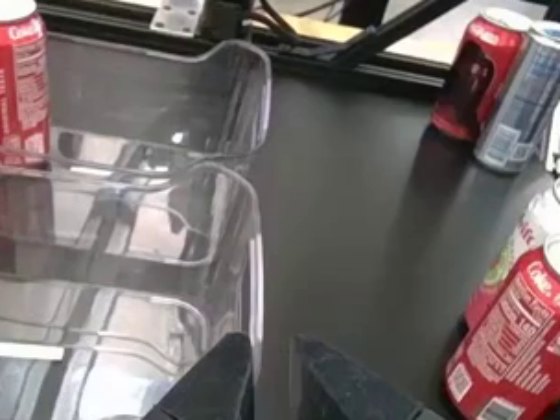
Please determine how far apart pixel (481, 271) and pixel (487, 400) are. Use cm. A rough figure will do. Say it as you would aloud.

Seventeen centimetres

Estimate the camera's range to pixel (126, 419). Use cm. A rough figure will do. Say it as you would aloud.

Thirty-two centimetres

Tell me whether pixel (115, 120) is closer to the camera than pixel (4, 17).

No

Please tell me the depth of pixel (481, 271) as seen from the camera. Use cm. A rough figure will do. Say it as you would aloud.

Fifty-two centimetres

